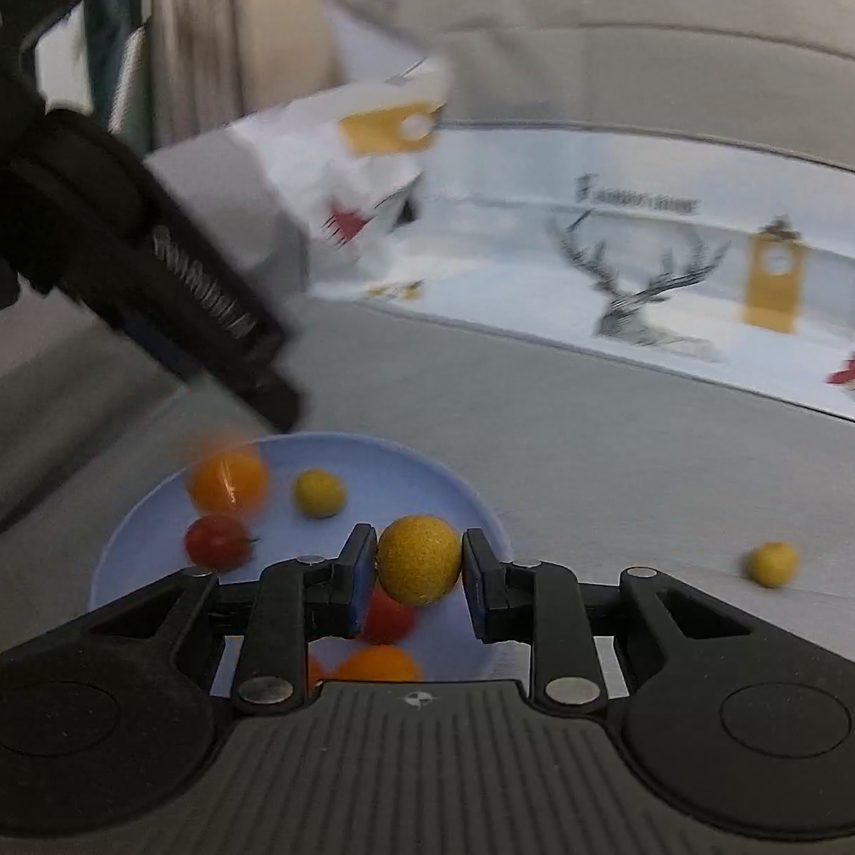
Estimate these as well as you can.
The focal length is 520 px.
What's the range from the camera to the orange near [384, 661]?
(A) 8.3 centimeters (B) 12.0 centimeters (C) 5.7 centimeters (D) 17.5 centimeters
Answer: D
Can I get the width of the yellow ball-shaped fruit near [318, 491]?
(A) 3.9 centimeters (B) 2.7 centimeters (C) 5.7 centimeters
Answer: B
